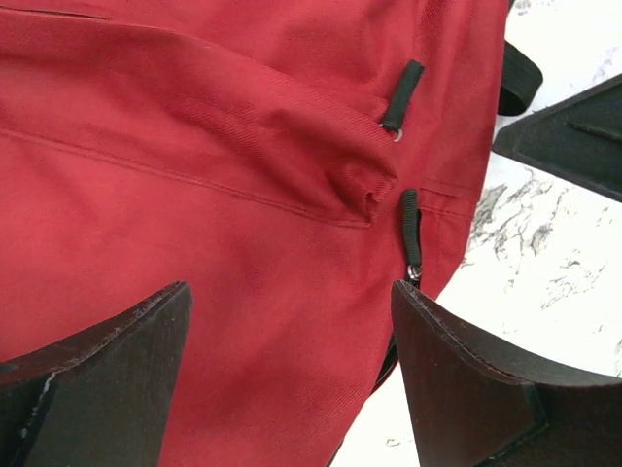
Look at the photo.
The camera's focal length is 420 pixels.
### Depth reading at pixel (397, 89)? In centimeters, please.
21.8 centimetres

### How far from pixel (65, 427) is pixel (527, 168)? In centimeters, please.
33.6 centimetres

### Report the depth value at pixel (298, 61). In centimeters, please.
20.5 centimetres

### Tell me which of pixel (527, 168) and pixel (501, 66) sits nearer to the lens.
Pixel (501, 66)

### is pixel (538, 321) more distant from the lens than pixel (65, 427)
Yes

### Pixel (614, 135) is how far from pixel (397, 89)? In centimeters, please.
10.0 centimetres

